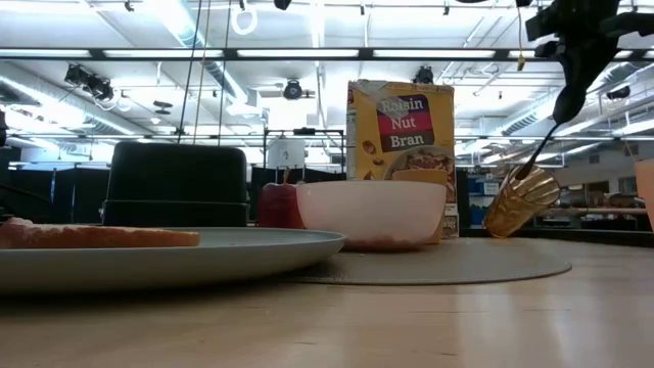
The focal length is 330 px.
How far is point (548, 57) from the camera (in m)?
0.575
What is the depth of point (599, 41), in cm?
45.4
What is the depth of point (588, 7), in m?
0.457
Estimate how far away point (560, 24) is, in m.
0.467
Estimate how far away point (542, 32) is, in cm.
47.4
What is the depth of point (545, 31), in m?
0.471
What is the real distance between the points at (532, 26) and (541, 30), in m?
0.019
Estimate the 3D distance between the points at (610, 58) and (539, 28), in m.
0.108
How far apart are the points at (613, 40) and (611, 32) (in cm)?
6.7
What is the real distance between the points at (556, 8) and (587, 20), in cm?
5.3
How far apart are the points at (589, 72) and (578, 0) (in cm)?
10.0
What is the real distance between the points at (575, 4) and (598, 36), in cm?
5.7
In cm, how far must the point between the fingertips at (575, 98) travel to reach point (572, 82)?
2.5
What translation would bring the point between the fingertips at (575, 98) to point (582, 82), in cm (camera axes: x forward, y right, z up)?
-1.7, -0.2, 2.0
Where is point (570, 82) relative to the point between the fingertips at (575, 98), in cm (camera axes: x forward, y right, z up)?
-0.1, -0.8, 2.5
